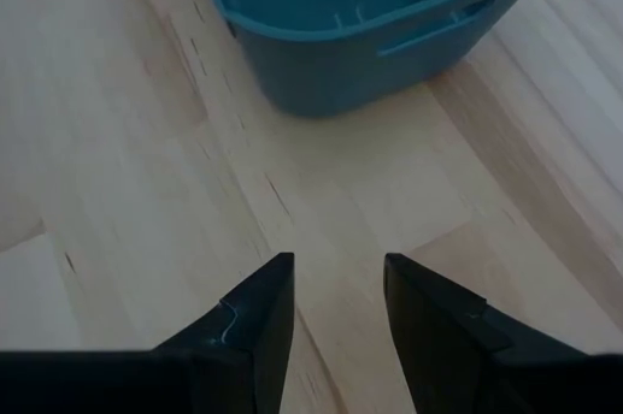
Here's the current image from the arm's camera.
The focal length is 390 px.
Lining up the fingers on the blue bin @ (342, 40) means moving them 0 cm to the right and 6 cm up.
Counting only the direction the gripper points, the blue bin is ahead of the jaw tips by 4 cm.
